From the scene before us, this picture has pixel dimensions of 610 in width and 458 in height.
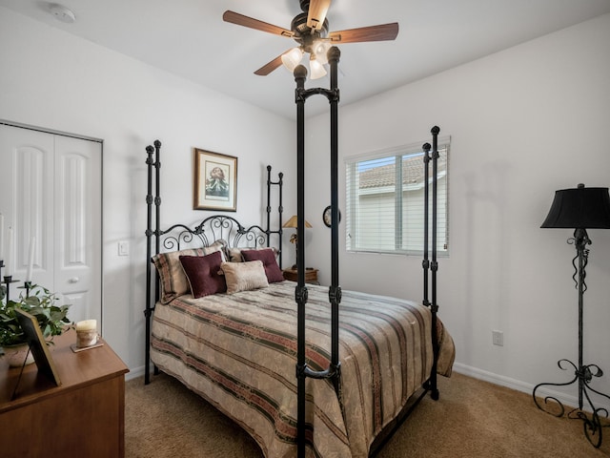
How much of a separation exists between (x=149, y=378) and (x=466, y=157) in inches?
137

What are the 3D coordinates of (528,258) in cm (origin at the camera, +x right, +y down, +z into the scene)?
(185, 24, 242)

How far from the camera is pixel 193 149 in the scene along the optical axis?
3049 millimetres

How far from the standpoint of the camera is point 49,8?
2.02 meters

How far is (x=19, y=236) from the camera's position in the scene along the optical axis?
2.11 metres

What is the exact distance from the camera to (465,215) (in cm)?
274

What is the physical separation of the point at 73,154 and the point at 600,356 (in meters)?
4.30

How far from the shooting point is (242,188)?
11.6ft

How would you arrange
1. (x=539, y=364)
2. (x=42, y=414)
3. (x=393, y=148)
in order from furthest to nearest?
(x=393, y=148)
(x=539, y=364)
(x=42, y=414)

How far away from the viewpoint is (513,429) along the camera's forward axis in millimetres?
1915

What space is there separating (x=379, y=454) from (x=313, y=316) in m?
0.86

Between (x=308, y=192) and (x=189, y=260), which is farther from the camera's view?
(x=308, y=192)

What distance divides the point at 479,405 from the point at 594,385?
2.70ft

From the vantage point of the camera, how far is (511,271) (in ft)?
8.19

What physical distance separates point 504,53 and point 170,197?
130 inches

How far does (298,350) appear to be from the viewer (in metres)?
1.30

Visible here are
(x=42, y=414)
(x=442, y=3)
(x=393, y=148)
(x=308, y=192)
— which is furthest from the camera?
(x=308, y=192)

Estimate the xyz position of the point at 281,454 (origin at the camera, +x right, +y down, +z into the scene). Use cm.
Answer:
(-11, 102, 132)

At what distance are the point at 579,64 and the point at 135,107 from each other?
3.64 meters

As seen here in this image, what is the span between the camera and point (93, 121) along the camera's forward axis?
7.92ft

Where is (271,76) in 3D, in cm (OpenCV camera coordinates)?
(-34, -155, 297)

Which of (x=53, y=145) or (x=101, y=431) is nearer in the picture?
(x=101, y=431)

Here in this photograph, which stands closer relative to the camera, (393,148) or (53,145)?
(53,145)
